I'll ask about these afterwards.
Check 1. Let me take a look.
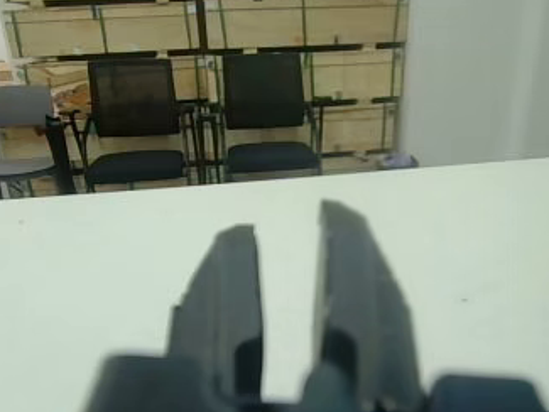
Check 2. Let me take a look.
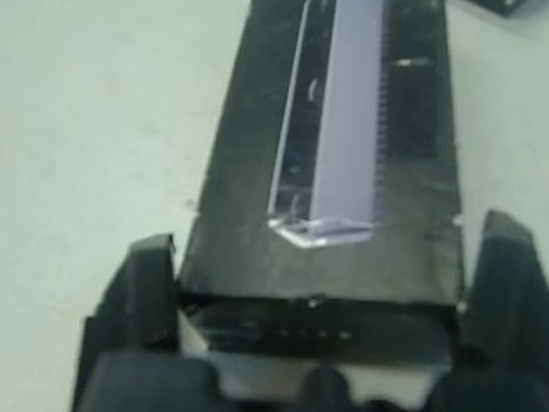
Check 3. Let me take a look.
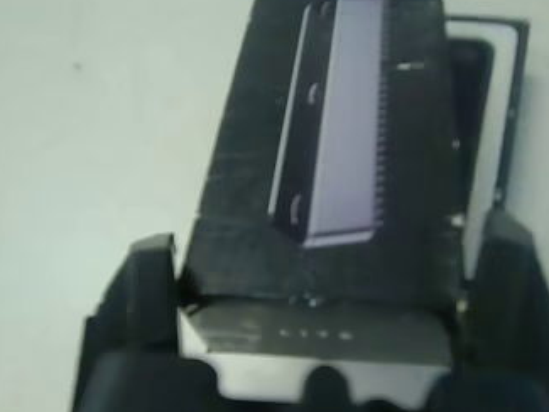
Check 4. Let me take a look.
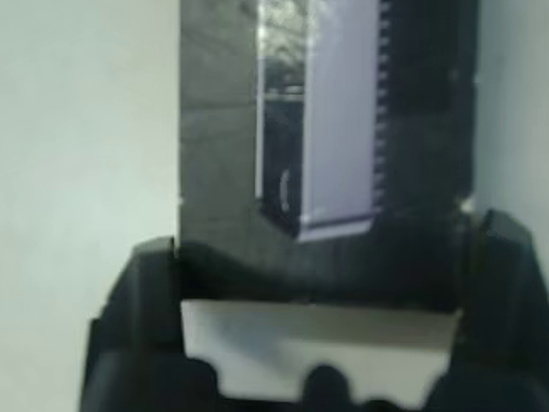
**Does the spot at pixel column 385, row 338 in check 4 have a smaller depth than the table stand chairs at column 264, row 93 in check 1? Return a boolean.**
true

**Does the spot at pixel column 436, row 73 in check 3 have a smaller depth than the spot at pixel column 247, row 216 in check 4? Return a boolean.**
false

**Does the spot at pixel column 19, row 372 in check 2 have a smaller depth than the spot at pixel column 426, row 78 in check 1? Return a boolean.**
true

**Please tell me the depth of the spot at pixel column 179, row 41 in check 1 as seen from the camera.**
2.78 m

